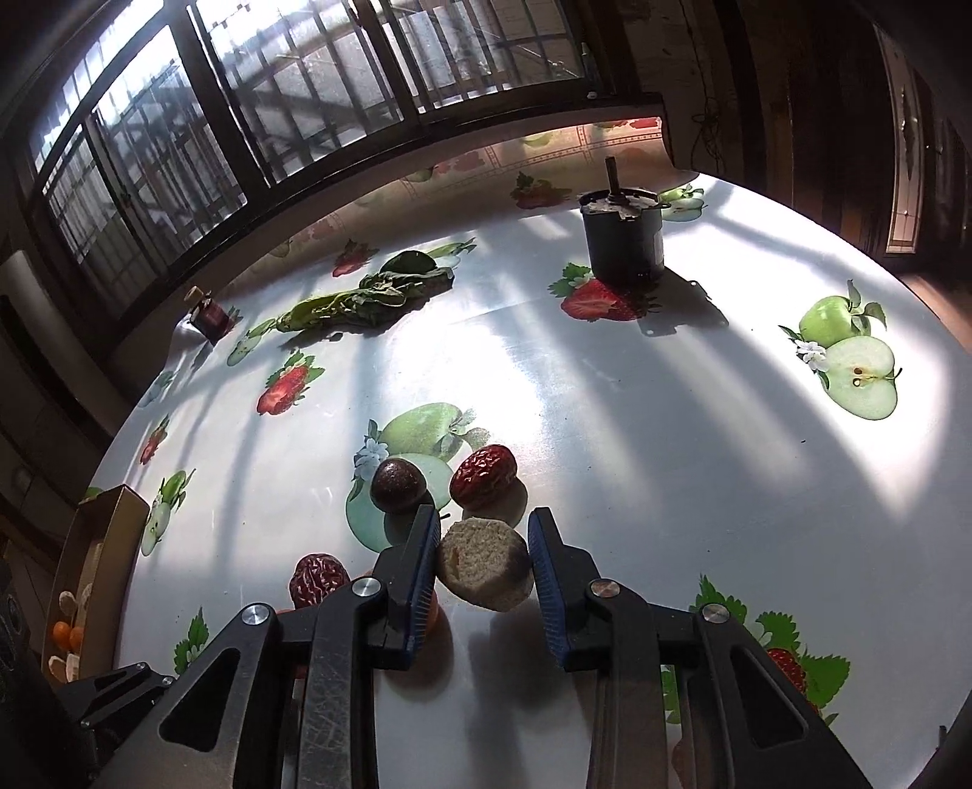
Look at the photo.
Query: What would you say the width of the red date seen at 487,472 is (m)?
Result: 0.020
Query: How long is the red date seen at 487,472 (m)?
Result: 0.031
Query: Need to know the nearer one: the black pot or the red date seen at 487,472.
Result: red date
